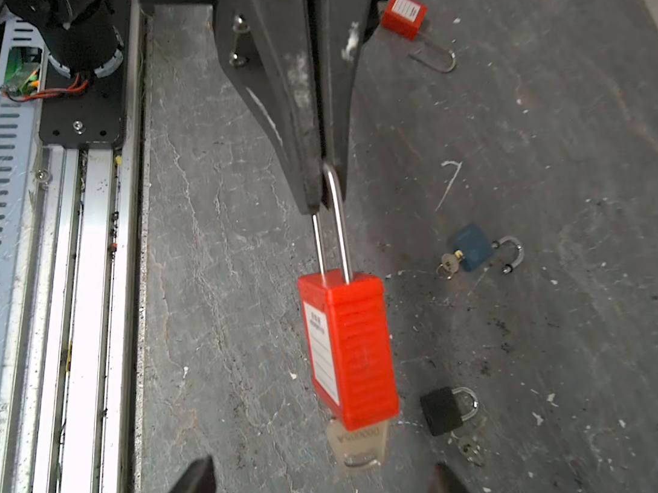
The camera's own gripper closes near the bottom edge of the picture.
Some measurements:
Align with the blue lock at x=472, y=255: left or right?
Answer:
Right.
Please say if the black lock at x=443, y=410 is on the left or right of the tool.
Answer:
Right.
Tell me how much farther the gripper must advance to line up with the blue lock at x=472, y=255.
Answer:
29.9 centimetres.
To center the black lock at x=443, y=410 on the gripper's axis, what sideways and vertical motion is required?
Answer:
Right: 11.1 centimetres, down: 19.5 centimetres.
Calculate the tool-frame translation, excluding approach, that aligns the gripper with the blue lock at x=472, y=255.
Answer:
Right: 15.6 centimetres, down: 10.4 centimetres.
